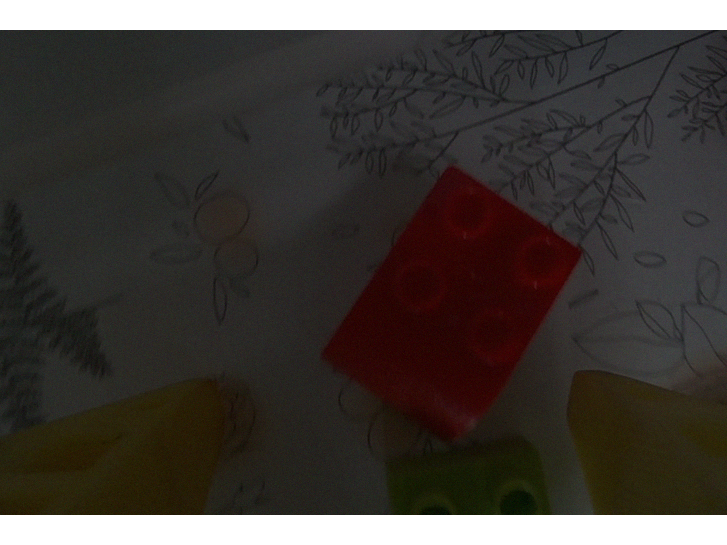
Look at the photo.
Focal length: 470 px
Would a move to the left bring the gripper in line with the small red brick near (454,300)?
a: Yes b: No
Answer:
b: No
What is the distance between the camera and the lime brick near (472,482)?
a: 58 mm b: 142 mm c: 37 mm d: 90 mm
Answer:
d: 90 mm
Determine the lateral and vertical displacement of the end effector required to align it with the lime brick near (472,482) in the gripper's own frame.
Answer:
15 mm to the right and 12 mm down
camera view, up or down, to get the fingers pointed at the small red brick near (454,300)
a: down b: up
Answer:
b: up
